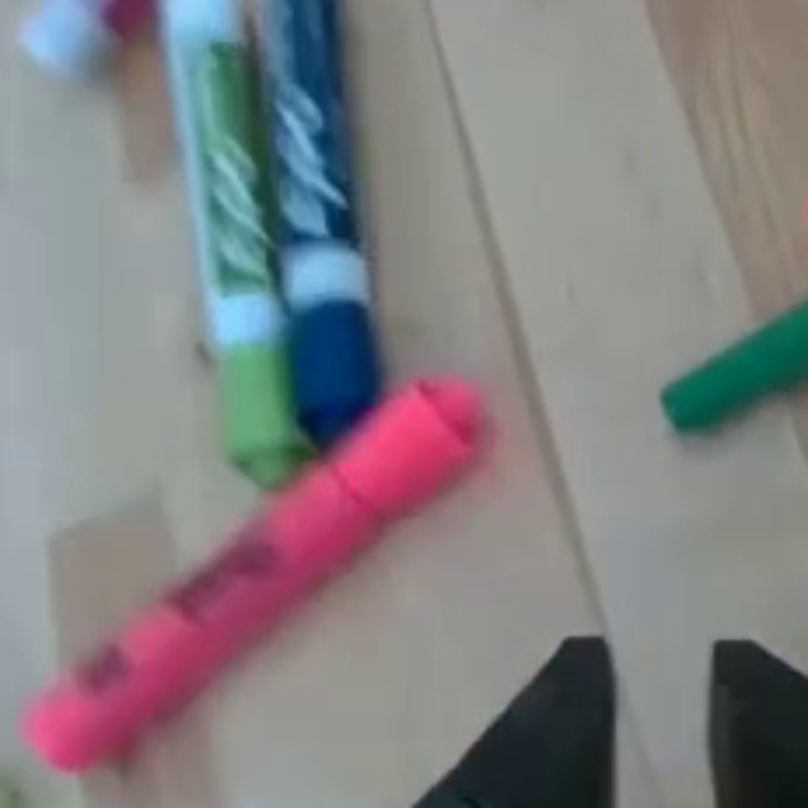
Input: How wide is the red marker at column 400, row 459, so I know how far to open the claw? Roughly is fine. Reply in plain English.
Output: The span of the red marker at column 400, row 459 from edge to edge is 18 mm.
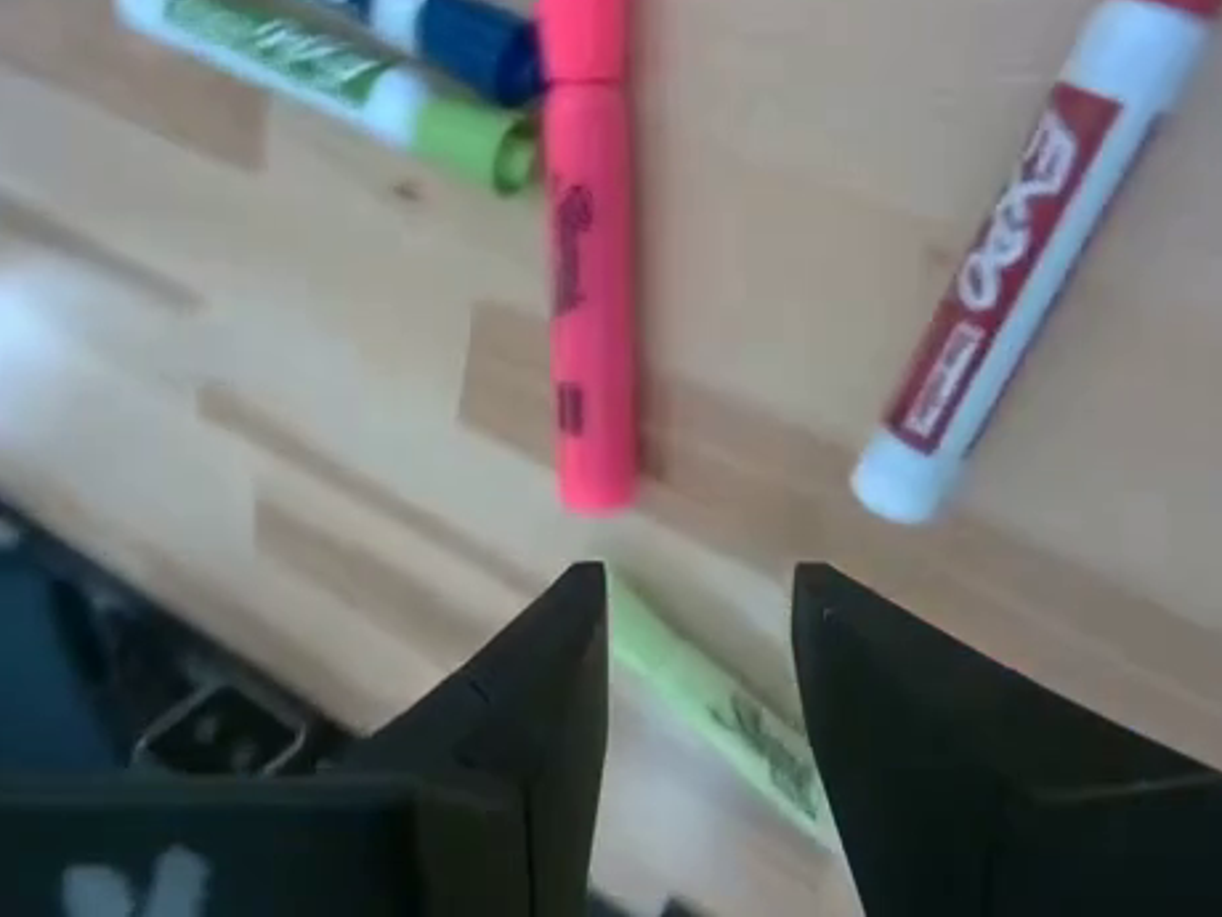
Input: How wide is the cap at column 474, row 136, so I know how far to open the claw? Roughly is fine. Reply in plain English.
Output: The span of the cap at column 474, row 136 from edge to edge is 14 mm.
